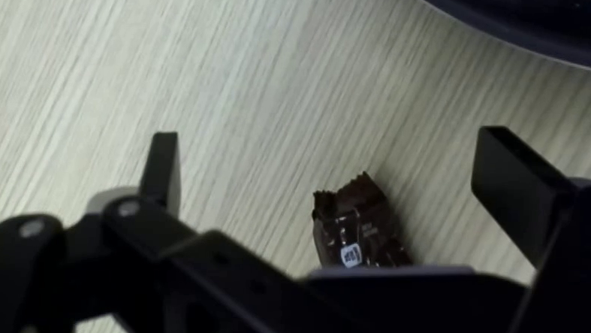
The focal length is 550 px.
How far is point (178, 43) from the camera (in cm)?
26.1
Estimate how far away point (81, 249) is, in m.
0.11
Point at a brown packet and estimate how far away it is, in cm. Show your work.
Position in the image: (360, 223)
Opposite edges: (315, 244), (397, 215)
Span in the image = √((397 - 315)² + (244 - 215)²) = 87 px
True span ≈ 3.4 cm
Depth = focal length × true span / span in the image = 550 × 3.4 / 87 = 21.5 cm
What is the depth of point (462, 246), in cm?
21.2
